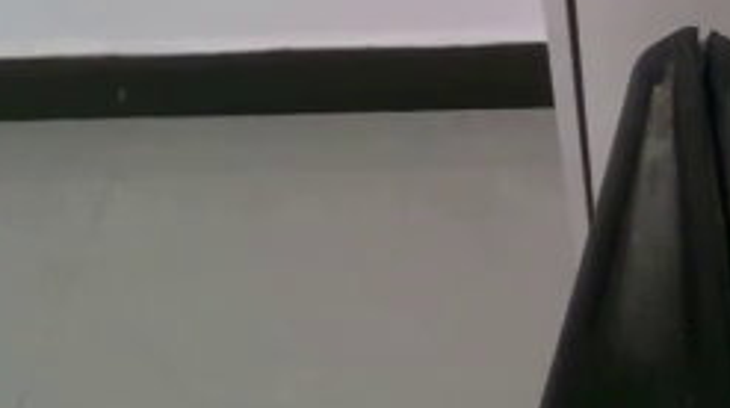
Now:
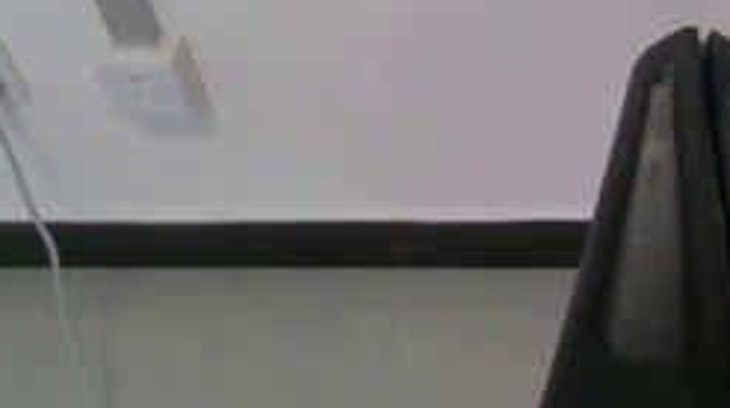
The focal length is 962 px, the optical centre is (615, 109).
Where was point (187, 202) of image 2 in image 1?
out of view
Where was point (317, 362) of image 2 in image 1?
out of view
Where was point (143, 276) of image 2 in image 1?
out of view
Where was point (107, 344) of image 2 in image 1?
out of view
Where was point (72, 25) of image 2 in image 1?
out of view
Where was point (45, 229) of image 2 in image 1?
out of view
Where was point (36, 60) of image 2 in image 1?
out of view
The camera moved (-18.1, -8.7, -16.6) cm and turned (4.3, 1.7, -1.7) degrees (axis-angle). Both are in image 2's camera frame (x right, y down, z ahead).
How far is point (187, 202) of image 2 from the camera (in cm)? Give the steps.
In image 1: out of view, so can't triangulate
Depth by eye ≈ 75.5 cm
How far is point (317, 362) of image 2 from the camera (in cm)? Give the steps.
In image 1: out of view, so can't triangulate
Depth by eye ≈ 75.1 cm
